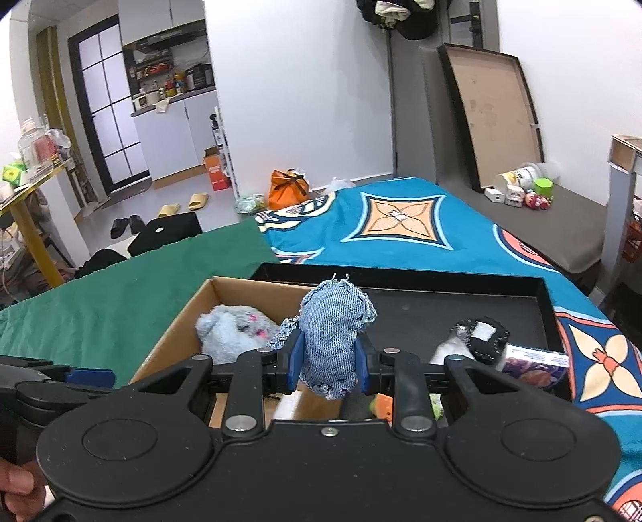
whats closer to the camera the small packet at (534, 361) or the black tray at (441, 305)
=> the small packet
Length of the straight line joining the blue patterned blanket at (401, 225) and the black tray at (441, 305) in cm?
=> 20.6 cm
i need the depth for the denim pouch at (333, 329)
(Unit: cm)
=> 12.5 cm
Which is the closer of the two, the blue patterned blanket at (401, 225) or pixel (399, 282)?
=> pixel (399, 282)
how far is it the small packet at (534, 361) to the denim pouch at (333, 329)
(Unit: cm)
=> 21.2 cm
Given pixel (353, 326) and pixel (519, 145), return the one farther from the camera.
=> pixel (519, 145)
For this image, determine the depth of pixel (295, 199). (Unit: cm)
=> 134.0 cm
